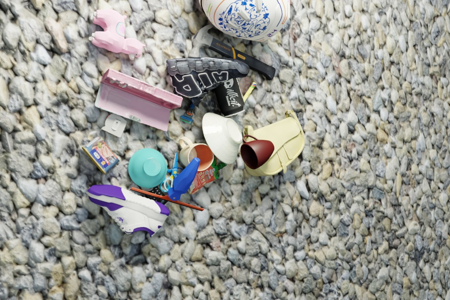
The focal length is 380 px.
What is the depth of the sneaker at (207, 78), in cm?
114.7
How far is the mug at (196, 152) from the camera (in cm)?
117.1
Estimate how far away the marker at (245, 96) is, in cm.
128.6
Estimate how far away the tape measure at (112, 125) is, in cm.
111.9
